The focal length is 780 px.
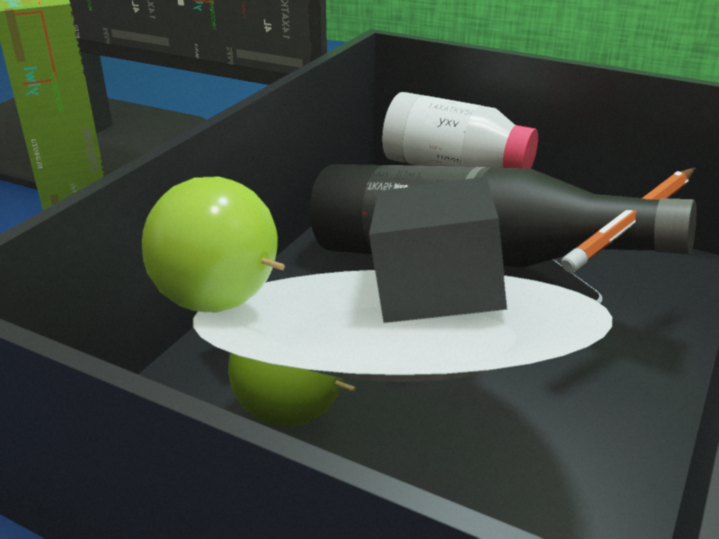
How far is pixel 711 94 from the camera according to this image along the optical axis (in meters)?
0.498

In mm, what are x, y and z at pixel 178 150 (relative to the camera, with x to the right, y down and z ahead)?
(-97, -64, 421)

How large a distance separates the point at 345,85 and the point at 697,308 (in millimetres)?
284

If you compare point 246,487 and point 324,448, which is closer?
point 246,487

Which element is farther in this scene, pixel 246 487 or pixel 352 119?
pixel 352 119

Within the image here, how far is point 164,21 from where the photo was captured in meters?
0.594

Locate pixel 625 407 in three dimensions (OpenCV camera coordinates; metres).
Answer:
(0.142, 0.074, 0.418)

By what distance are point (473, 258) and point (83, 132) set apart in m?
0.241

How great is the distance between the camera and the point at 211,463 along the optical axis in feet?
0.833

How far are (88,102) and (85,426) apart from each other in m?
0.225

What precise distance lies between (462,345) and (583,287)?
197 mm

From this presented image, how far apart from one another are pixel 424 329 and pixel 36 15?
0.259 m

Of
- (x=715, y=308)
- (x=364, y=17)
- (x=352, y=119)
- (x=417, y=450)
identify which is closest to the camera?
(x=417, y=450)

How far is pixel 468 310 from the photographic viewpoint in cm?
36.1

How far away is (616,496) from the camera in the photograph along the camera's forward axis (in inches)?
14.49

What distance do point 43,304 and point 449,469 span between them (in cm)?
20.8

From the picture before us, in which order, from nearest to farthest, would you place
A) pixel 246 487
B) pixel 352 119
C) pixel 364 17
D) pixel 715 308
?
1. pixel 246 487
2. pixel 715 308
3. pixel 352 119
4. pixel 364 17

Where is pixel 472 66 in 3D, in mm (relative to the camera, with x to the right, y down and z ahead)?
(81, -147, 566)

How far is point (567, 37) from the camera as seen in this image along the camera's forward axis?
0.863 meters

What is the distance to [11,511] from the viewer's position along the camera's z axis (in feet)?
1.164

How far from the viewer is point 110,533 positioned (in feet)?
1.037

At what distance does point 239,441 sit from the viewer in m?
0.240

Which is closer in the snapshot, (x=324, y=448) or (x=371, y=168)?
(x=324, y=448)
